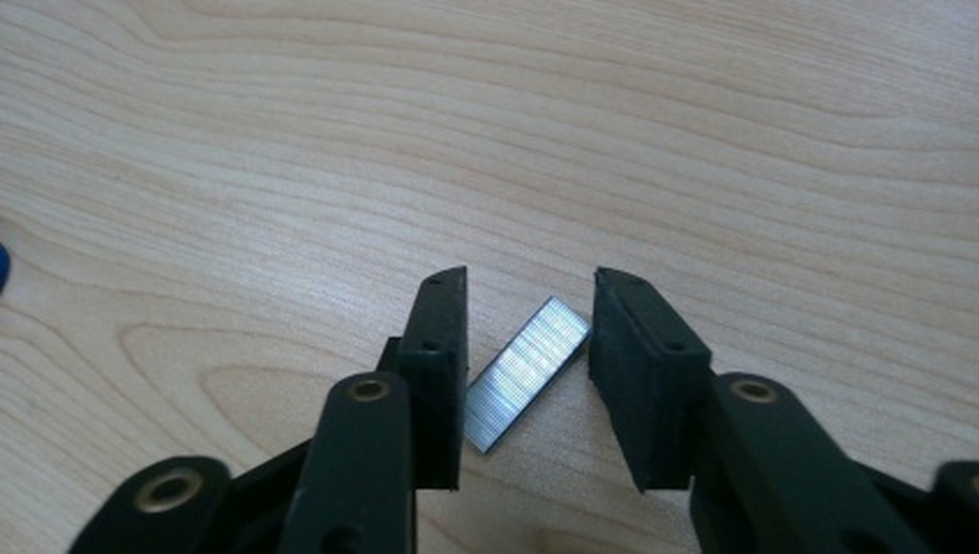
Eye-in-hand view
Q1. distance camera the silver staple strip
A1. 0.108 meters

